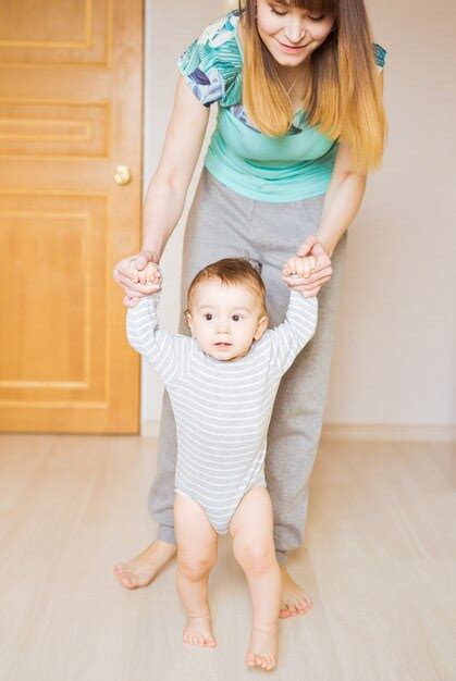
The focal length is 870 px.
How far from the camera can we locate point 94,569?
2.02 meters

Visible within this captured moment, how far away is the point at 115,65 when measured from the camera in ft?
9.80

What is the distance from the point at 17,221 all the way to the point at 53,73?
0.52 m

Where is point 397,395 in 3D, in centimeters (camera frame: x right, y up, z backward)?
(62, -20, -320)

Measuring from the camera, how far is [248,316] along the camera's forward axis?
156cm

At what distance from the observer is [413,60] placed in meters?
2.97

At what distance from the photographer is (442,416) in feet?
10.5

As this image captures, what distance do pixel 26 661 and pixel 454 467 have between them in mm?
1708

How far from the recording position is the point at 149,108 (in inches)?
118

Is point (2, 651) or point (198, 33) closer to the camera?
point (2, 651)

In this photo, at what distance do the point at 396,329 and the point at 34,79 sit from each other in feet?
5.03

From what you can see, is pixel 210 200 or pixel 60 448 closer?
pixel 210 200

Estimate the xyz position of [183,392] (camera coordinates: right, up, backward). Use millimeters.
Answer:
(-81, -94, -1583)

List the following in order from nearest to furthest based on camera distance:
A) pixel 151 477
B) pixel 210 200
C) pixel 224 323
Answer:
1. pixel 224 323
2. pixel 210 200
3. pixel 151 477

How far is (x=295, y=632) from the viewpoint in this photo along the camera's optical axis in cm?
174

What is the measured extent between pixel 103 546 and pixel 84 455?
814 mm

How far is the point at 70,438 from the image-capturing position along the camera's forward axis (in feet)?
10.3

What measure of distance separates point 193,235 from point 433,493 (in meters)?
1.22

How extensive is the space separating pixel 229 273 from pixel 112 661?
0.75m

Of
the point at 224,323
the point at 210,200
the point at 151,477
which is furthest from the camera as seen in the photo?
the point at 151,477

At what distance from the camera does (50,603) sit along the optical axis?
6.01 ft

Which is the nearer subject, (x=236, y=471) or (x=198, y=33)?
(x=236, y=471)

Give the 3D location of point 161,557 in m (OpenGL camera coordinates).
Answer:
(-0.15, -0.50, -1.99)
